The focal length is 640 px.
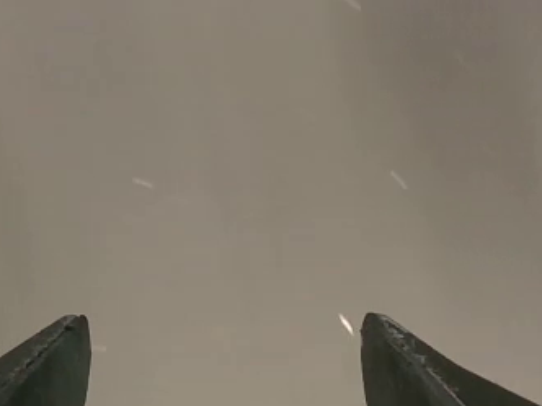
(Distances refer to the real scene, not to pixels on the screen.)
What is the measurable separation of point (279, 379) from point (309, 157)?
129 mm

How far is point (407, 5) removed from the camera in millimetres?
383

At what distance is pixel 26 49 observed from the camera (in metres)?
0.327

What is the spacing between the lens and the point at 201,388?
0.352m

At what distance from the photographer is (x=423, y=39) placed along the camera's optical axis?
38.6cm

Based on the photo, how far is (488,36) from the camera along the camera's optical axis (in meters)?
0.397

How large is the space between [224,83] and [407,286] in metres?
0.160

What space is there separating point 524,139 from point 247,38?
0.182 m

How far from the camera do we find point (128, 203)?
341 mm

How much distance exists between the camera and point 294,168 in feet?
1.200

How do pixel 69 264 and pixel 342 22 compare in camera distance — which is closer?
pixel 69 264

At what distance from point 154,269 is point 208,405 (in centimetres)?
8.4

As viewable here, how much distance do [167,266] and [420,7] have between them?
20.9 centimetres

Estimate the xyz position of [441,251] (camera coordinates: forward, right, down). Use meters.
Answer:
(0.391, 0.102, 0.030)

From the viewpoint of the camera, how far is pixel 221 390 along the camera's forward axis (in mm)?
356

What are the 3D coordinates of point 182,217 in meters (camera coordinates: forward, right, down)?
(0.349, -0.049, 0.008)

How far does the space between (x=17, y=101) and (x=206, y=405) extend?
7.67 inches

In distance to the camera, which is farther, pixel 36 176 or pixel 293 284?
pixel 293 284

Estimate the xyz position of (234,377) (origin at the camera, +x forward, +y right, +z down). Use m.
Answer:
(0.358, -0.021, 0.100)

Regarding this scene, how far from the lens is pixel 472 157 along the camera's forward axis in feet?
1.297

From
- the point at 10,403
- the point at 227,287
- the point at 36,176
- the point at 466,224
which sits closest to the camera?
the point at 10,403

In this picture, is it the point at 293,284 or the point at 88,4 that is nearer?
the point at 88,4

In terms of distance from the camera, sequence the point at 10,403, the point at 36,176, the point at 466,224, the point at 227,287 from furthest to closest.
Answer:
the point at 466,224 → the point at 227,287 → the point at 36,176 → the point at 10,403
